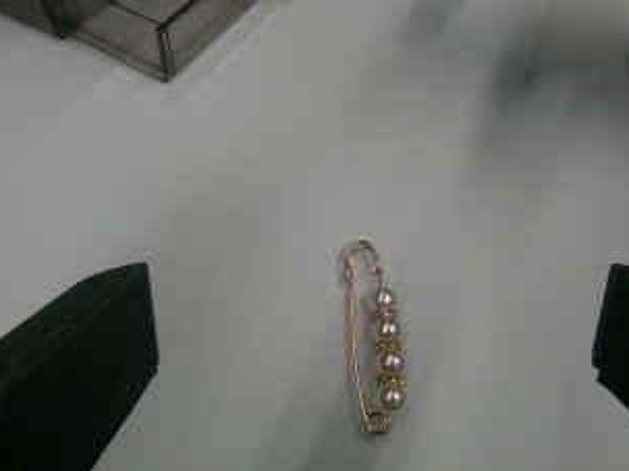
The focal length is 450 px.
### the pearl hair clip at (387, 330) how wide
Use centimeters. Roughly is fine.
2 centimeters

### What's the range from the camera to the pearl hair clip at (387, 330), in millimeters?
174 millimeters

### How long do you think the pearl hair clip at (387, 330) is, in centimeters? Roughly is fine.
8 centimeters

